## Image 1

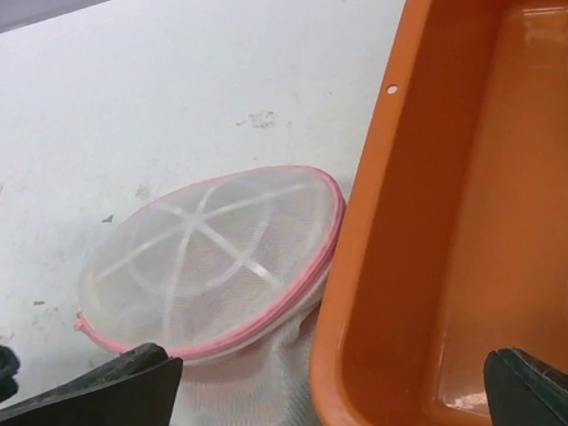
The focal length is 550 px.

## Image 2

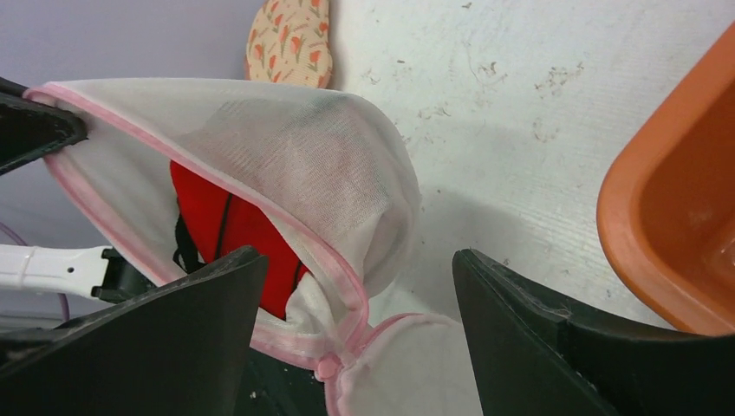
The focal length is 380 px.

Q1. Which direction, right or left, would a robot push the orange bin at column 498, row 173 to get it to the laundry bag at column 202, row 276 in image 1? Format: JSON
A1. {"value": "left"}

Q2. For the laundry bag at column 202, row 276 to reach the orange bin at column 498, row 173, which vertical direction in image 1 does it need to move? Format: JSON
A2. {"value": "up"}

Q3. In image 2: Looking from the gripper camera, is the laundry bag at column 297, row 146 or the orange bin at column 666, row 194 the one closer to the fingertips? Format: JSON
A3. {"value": "laundry bag"}

